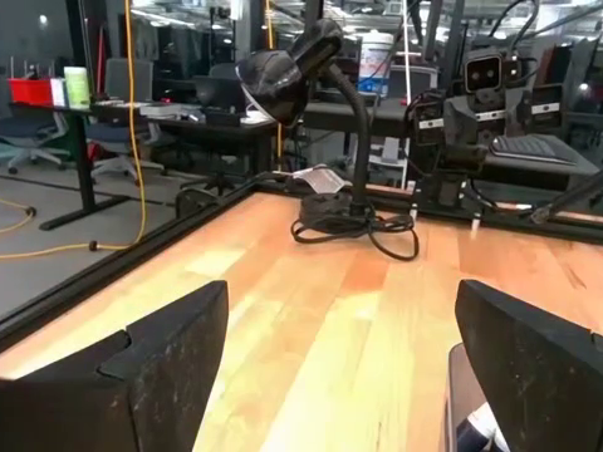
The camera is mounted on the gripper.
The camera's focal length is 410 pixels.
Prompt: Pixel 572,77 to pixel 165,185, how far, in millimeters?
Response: approximately 3491 millimeters

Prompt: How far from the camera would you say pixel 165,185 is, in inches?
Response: approximately 143 inches

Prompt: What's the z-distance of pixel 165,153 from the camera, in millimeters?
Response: approximately 3857 millimeters

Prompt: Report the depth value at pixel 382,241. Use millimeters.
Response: approximately 619 millimeters

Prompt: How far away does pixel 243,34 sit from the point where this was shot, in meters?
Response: approximately 3.46 meters

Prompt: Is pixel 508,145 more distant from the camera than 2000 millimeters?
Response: no

